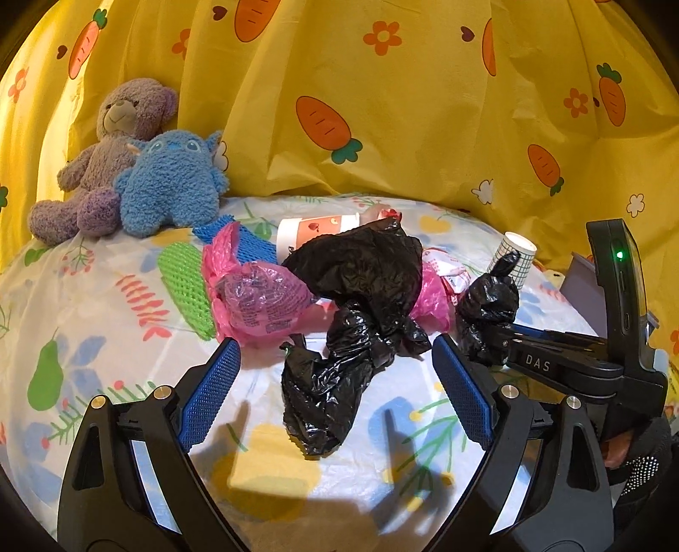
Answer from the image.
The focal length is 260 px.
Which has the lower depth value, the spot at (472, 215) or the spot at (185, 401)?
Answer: the spot at (185, 401)
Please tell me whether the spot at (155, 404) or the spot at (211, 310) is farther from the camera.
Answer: the spot at (211, 310)
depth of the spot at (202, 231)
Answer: approx. 307 millimeters
